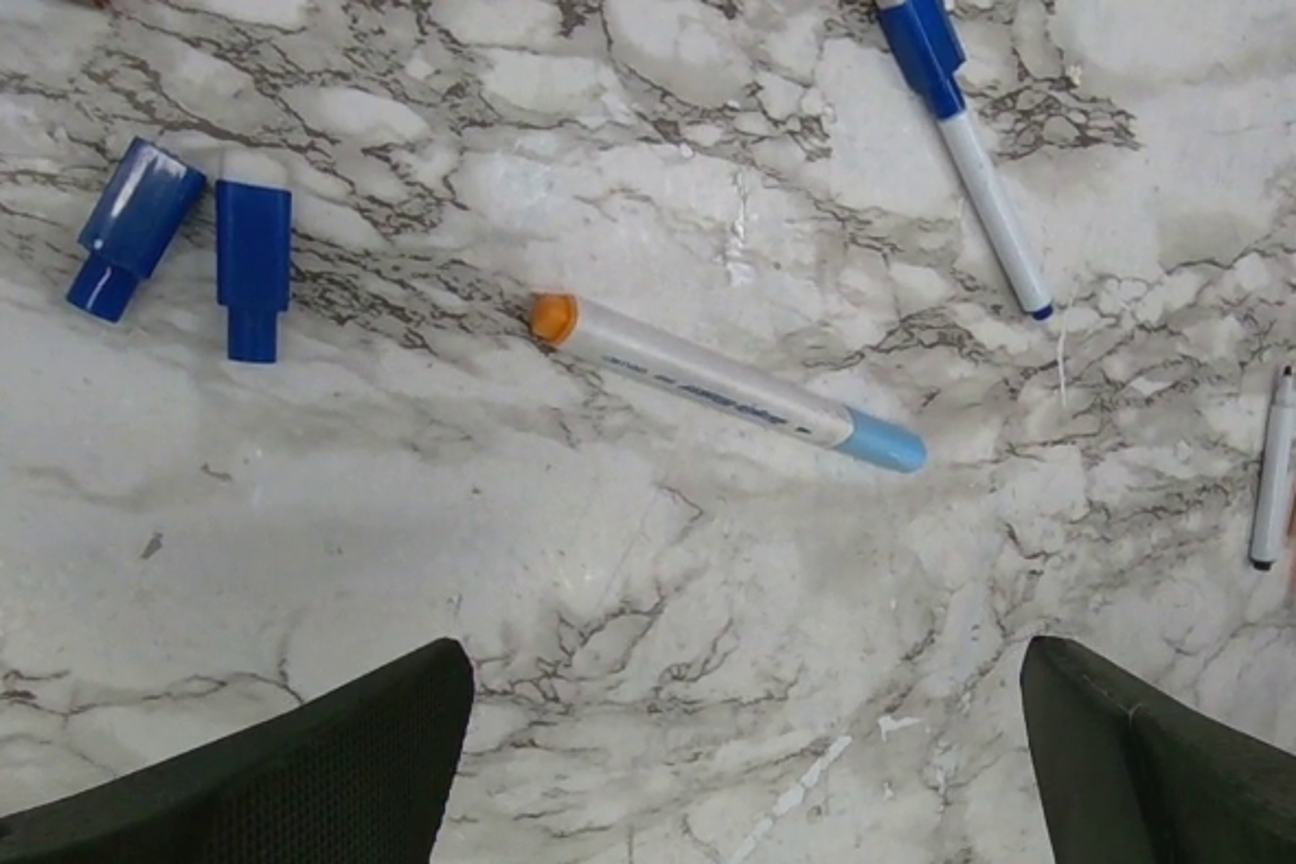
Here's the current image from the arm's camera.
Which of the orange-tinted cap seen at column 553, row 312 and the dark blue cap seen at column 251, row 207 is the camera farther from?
orange-tinted cap

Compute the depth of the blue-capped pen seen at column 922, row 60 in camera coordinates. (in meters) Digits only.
0.252

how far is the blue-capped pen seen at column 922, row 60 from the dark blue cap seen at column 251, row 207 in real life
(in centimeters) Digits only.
16.8

